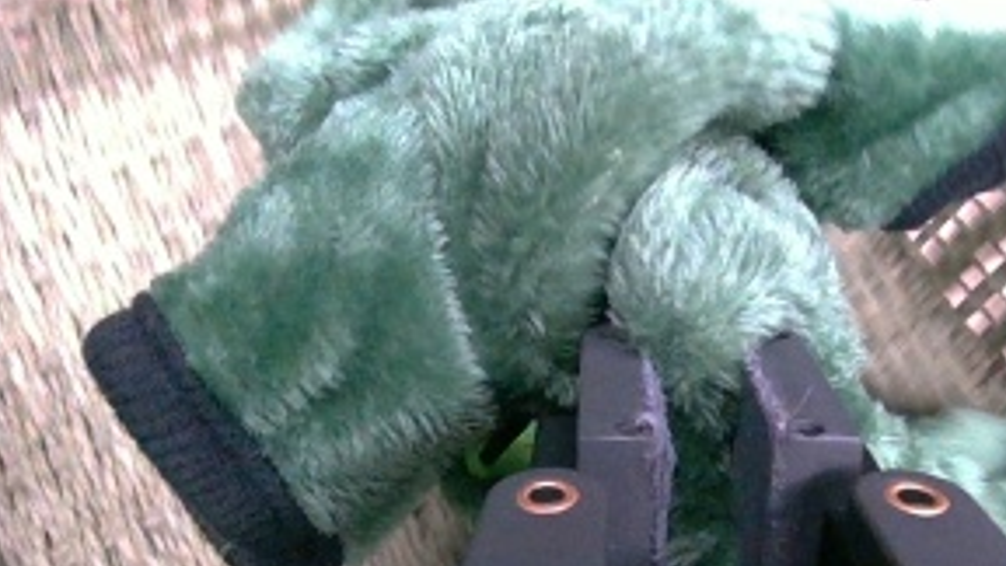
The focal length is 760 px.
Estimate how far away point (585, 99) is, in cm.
9.6
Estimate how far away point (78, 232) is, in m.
0.21
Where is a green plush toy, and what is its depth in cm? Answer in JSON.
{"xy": [571, 117], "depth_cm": 9.6}
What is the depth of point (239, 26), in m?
0.24
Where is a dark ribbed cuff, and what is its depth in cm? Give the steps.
Position in the image: (200, 445)
Opposite edges: (167, 485), (239, 429)
Size in the image = sqrt((239 - 167)^2 + (485 - 429)^2) = 91 px
Actual size: about 1.1 cm
Distance = focal length * actual size / size in the image = 760 * 1.1 / 91 = 9.2 cm
